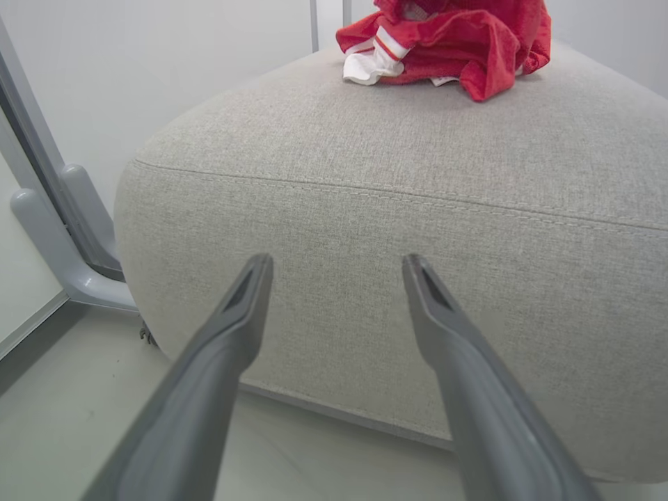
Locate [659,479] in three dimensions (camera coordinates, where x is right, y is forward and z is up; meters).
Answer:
(0.257, 0.245, -0.182)

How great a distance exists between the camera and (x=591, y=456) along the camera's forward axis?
0.246 meters

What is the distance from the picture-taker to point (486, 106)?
257 millimetres

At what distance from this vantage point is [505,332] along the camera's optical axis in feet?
0.687

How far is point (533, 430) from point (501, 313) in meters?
0.168

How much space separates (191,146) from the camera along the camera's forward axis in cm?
27.6

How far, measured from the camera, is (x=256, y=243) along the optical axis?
243 millimetres

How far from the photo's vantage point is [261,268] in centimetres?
9.8

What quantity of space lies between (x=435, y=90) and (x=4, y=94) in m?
0.521

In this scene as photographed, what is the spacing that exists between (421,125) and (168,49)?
0.623 metres

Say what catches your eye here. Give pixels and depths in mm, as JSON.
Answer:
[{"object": "red-and-white garment", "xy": [453, 42], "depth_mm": 265}]

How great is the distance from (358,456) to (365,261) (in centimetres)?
29.8

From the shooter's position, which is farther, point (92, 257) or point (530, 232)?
point (92, 257)

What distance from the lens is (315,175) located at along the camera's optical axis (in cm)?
23.2

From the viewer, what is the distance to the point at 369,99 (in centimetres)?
28.4

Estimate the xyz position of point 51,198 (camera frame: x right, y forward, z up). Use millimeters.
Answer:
(-416, 499, 76)

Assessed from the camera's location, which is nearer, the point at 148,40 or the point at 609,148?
the point at 609,148

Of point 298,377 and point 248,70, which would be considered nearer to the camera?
point 298,377
